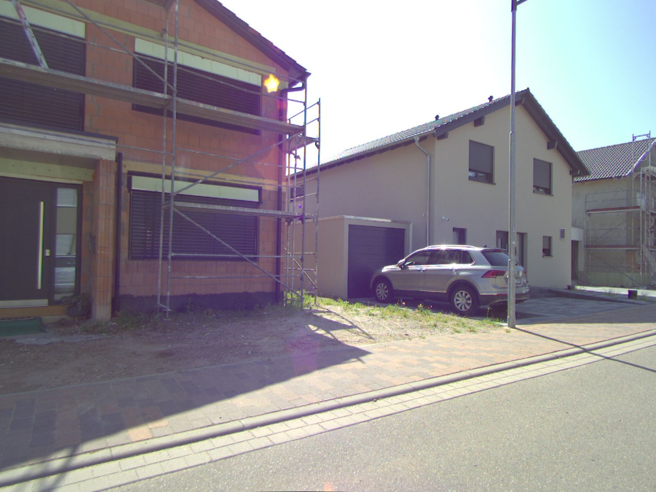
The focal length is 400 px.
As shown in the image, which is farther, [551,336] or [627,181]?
[627,181]

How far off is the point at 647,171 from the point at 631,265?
5323 millimetres

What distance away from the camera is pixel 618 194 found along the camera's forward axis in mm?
23721

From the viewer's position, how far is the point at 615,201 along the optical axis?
23.6 m

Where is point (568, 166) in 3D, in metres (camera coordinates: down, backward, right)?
(-3.55, -19.23, 11.57)

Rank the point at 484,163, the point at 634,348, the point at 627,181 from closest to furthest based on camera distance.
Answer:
the point at 634,348, the point at 484,163, the point at 627,181

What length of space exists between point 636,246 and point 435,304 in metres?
17.4

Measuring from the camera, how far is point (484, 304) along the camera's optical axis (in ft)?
37.0

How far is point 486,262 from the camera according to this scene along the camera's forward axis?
31.6 feet

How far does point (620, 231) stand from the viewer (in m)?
23.6

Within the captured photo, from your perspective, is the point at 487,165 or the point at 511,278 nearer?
the point at 511,278

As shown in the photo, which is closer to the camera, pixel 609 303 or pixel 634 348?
pixel 634 348

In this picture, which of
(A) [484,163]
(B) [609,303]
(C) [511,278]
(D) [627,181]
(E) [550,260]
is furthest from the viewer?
(D) [627,181]

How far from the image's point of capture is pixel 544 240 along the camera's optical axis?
59.4 feet

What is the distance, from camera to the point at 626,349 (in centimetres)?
659

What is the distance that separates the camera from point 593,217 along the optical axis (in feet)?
80.9

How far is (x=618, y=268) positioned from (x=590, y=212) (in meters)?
3.44

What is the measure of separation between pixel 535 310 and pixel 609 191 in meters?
18.4

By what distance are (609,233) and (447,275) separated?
1890 centimetres

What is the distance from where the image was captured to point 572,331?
302 inches

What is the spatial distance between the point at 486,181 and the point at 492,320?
28.5 ft

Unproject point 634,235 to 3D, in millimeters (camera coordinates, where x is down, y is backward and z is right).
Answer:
(-618, -24952, 18925)

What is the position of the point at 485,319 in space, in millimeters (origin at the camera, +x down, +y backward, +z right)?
(1469, -8530, 3469)
